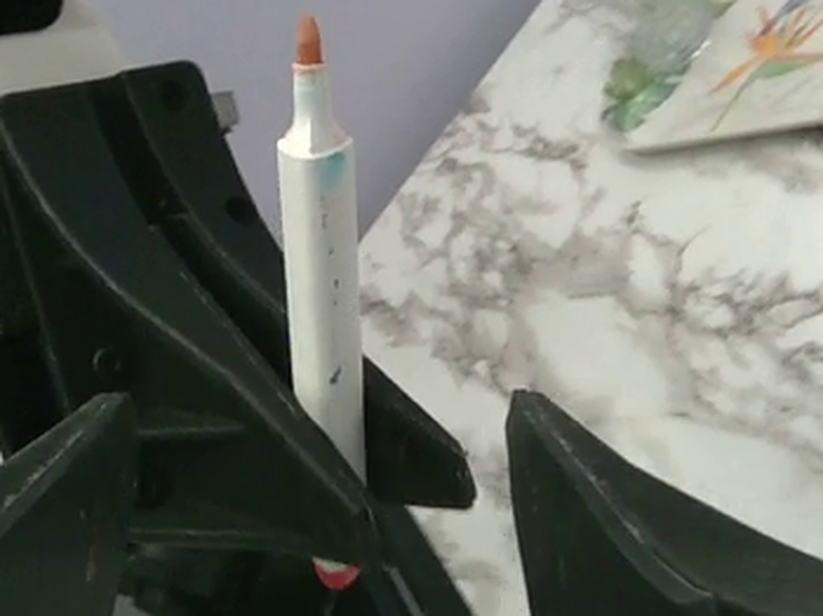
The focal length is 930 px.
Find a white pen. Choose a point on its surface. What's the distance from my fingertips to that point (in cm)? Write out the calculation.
Where the fingertips would meet: at (321, 416), depth ≈ 14.9 cm
White pen: at (318, 184), depth ≈ 14.7 cm
Ahead = object depth − fingertip depth = 14.7 − 14.9 = -0.2 cm
Right of the fingertips ≈ 0.0 cm
Down from the fingertips ≈ -3.7 cm
Total distance = √(ahead² + right² + down²) = √((-0.2)² + 0.0² + (-3.7)²) = 3.7 cm
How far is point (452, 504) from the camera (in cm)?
16.8
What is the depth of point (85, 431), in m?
0.12
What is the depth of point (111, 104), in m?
0.21
